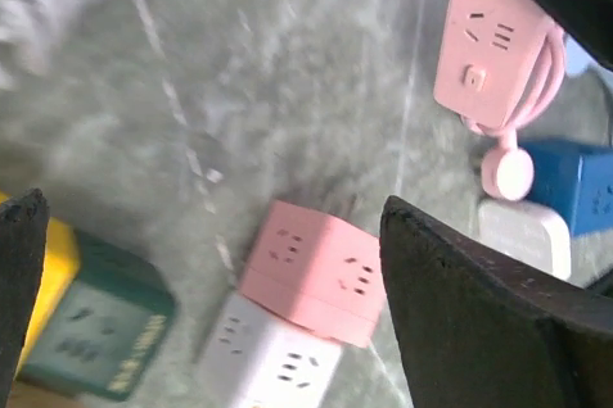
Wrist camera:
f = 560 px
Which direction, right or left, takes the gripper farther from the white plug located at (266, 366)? Left.
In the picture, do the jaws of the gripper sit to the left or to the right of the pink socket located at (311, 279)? Left.
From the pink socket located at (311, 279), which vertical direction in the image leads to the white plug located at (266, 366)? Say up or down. Down.
